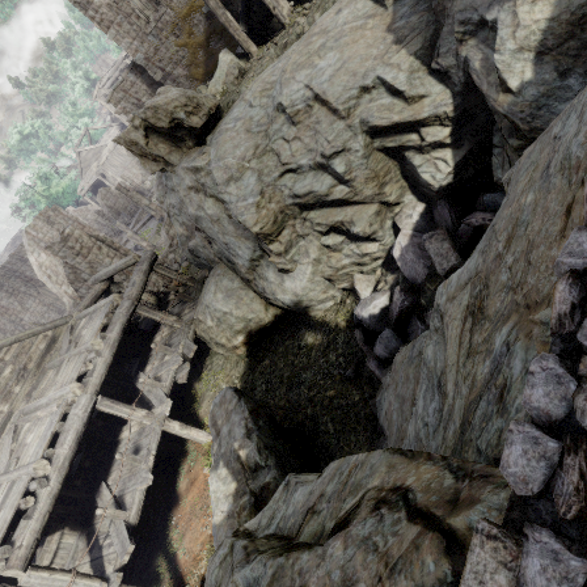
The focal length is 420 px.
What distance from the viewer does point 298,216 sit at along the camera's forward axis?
12024 millimetres

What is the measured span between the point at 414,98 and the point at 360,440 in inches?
310

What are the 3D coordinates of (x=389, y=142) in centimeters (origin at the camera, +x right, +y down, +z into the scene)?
(234, -361, 975)

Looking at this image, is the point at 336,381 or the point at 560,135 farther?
the point at 336,381

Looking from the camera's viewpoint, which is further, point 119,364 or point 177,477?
point 119,364

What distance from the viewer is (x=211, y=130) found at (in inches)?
575

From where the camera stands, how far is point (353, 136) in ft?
32.3

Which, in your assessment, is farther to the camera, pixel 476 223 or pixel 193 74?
pixel 193 74

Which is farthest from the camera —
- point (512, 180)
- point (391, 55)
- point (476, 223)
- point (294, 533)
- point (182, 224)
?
point (182, 224)

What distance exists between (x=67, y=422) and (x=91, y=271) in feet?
40.3

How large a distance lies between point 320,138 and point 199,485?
11.7 m

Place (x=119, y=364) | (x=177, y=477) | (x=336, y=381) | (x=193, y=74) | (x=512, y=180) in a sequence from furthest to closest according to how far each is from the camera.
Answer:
1. (x=193, y=74)
2. (x=119, y=364)
3. (x=177, y=477)
4. (x=336, y=381)
5. (x=512, y=180)

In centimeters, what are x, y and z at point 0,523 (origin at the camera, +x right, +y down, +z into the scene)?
(-698, 556, 1113)

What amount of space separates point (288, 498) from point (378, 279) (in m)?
8.61

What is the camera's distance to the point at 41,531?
11157 mm

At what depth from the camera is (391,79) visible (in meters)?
8.91

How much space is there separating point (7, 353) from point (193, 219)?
24.5 feet

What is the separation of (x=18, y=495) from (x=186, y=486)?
5.14m

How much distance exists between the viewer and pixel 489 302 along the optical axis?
3.65 meters

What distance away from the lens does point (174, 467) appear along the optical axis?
53.6ft

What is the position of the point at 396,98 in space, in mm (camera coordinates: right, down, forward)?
(2329, -4342, 9089)

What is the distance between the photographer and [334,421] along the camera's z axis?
10.9 metres

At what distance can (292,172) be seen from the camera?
449 inches
